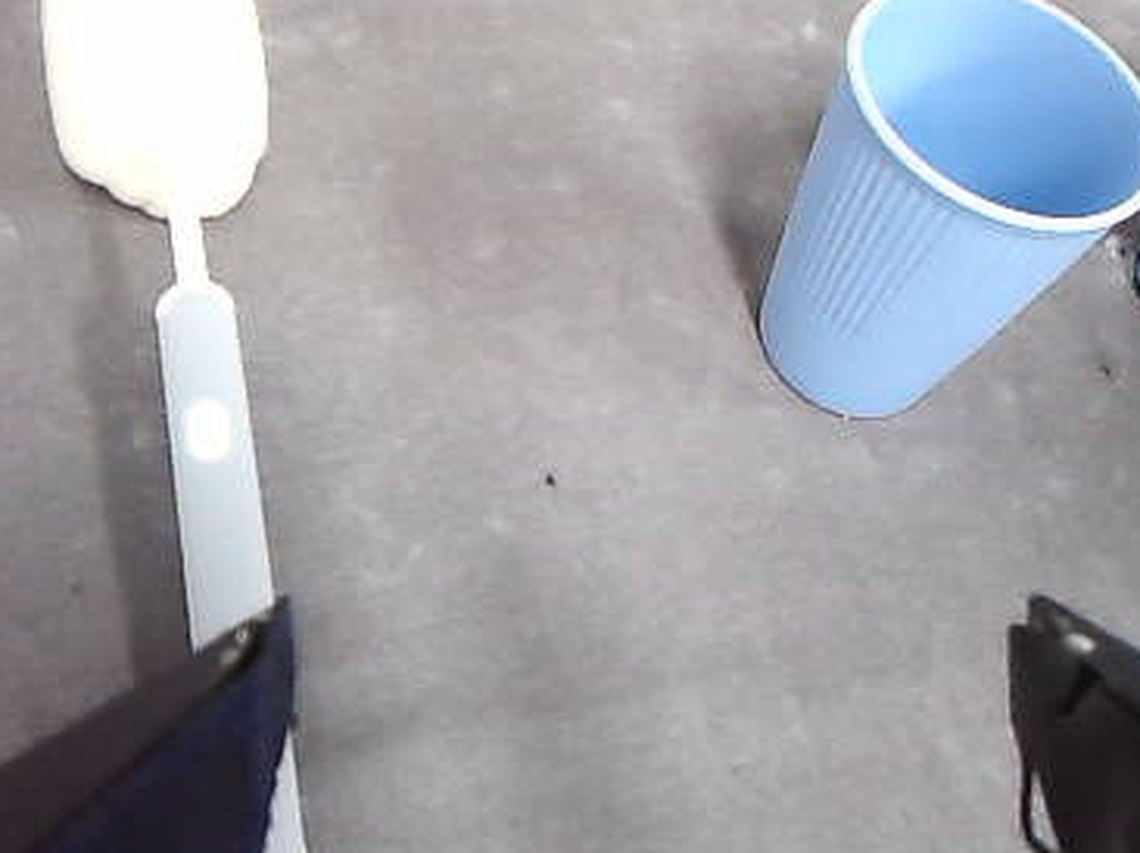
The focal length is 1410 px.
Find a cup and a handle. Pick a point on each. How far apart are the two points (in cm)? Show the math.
Cup: at (988, 138), depth: about 39.6 cm
Handle: at (219, 512), depth: about 32.7 cm
Offset in the image plane: about 21.7 cm
Depth offset = 39.6 - 32.7 = 6.9 cm
Total distance = sqrt(offset in the image plane^2 + depth offset^2) = sqrt(21.7^2 + 6.9^2) = 22.8 cm
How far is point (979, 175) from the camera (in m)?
0.404
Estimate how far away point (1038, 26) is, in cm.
37.4
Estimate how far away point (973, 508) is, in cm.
41.0
